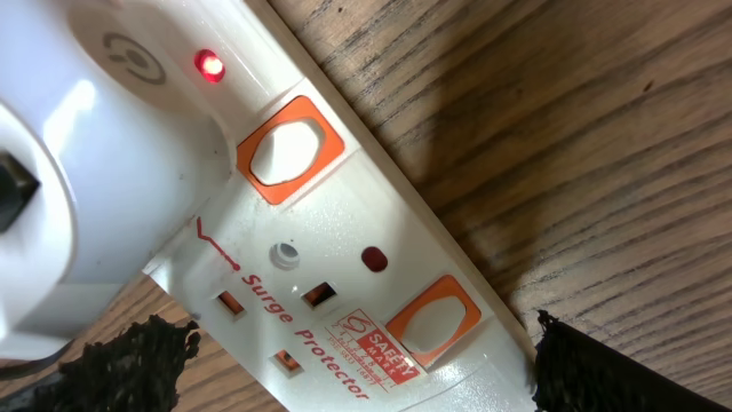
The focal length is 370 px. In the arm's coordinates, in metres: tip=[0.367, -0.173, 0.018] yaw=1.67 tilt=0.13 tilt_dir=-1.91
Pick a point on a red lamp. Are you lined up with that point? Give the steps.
Red lamp: at (208, 64)
Spot straight below the gripper: (362, 340)
Offset right in the picture ≈ -0.032 m
Offset up in the picture ≈ 0.066 m
Picture right, in the arm's axes = (cos(yaw), sin(yaw)) = (cos(1.67), sin(1.67)) = (-0.099, 0.995)
Picture up, in the arm's axes = (-sin(yaw), cos(yaw)) = (-0.995, -0.099)
Move = offset right · picture right + offset up · picture up = -0.032 · (-0.099, 0.995) + 0.066 · (-0.995, -0.099) = (-0.063, -0.038) m
Target = tip + move = (0.367, -0.173) + (-0.063, -0.038) = (0.304, -0.211) m
Length of the move = √((-0.063)² + (-0.038)²) = 0.074 m
Lined up (within 0.02 m)? 0.074 ≥ 0.02, so no
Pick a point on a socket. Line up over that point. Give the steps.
Socket: at (344, 245)
Spot straight below the gripper: (362, 340)
Offset right in the picture ≈ -0.004 m
Offset up in the picture ≈ 0.028 m
Picture right, in the arm's axes = (cos(yaw), sin(yaw)) = (cos(1.67), sin(1.67)) = (-0.099, 0.995)
Picture up, in the arm's axes = (-sin(yaw), cos(yaw)) = (-0.995, -0.099)
Move = offset right · picture right + offset up · picture up = -0.004 · (-0.099, 0.995) + 0.028 · (-0.995, -0.099) = (-0.027, -0.007) m
Target = tip + move = (0.367, -0.173) + (-0.027, -0.007) = (0.340, -0.180) m
Length of the move = √((-0.027)² + (-0.007)²) = 0.028 m
Already lined up (within 0.02 m)? 0.028 ≥ 0.02, so no
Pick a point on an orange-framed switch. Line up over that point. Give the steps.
Orange-framed switch: at (288, 150)
Spot straight below the gripper: (362, 340)
Offset right in the picture ≈ -0.016 m
Offset up in the picture ≈ 0.049 m
Picture right, in the arm's axes = (cos(yaw), sin(yaw)) = (cos(1.67), sin(1.67)) = (-0.099, 0.995)
Picture up, in the arm's axes = (-sin(yaw), cos(yaw)) = (-0.995, -0.099)
Move = offset right · picture right + offset up · picture up = -0.016 · (-0.099, 0.995) + 0.049 · (-0.995, -0.099) = (-0.047, -0.021) m
Target = tip + move = (0.367, -0.173) + (-0.047, -0.021) = (0.320, -0.194) m
Length of the move = √((-0.047)² + (-0.021)²) = 0.051 m
Already lined up (within 0.02 m)? 0.051 ≥ 0.02, so no
